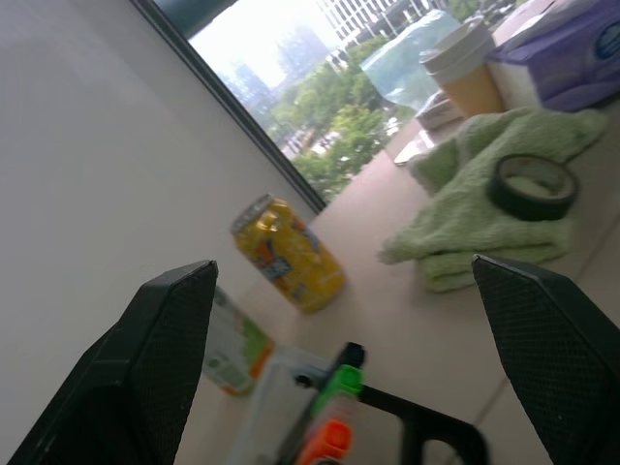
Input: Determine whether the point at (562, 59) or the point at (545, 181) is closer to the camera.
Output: the point at (545, 181)
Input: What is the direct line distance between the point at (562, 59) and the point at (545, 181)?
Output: 118 millimeters
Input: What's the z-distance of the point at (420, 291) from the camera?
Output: 263 millimeters
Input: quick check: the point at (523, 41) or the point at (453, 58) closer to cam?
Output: the point at (523, 41)
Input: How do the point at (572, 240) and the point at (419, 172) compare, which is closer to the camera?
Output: the point at (572, 240)
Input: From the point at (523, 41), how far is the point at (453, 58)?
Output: 77 millimeters
